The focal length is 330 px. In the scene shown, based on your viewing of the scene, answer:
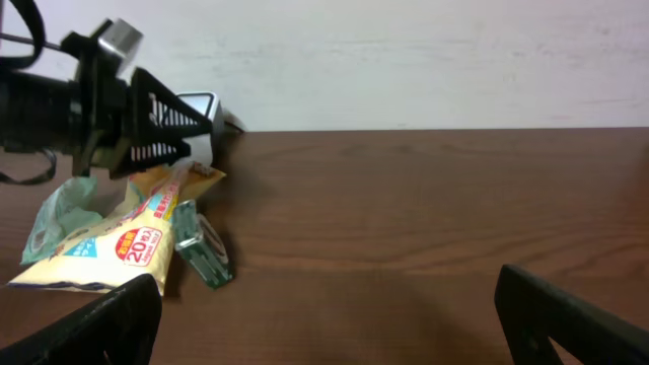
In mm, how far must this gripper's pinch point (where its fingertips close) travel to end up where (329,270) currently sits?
231

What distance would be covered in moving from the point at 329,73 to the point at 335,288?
0.381 m

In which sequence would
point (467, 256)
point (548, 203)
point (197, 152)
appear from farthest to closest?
1. point (197, 152)
2. point (548, 203)
3. point (467, 256)

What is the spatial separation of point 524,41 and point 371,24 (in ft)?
0.793

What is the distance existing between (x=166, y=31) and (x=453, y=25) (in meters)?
0.462

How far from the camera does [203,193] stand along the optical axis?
17.70 inches

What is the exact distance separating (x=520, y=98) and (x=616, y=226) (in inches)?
11.10

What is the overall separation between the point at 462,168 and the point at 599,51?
0.302 metres

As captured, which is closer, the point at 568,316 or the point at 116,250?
the point at 568,316

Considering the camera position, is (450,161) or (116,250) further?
(450,161)

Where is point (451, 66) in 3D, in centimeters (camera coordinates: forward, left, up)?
(54.0, -21.4, 18.9)

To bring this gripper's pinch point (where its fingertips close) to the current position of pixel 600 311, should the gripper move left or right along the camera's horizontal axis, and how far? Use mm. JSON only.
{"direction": "right", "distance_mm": 56}

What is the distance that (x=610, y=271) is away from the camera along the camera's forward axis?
0.301 m

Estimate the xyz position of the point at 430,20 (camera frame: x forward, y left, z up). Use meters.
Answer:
(0.505, -0.168, 0.248)

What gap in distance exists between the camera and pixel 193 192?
1.282 feet

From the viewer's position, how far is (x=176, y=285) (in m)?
0.313

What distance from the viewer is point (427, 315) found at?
272 millimetres

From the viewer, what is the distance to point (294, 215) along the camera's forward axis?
0.396 metres

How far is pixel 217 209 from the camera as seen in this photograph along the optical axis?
41.5 cm

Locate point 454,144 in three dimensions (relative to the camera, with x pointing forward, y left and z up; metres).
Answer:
(0.544, -0.221, 0.061)

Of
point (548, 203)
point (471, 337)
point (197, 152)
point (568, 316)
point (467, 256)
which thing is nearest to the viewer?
point (568, 316)

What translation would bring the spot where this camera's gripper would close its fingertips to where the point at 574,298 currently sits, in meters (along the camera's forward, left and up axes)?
(-0.023, -0.056, 0.009)

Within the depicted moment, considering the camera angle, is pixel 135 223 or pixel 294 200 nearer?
pixel 135 223

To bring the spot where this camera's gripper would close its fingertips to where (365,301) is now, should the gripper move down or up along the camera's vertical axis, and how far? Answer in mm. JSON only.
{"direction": "down", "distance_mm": 70}

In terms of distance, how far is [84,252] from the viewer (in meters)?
0.289

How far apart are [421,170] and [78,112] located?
40.0cm

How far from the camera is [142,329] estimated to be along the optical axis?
83 mm
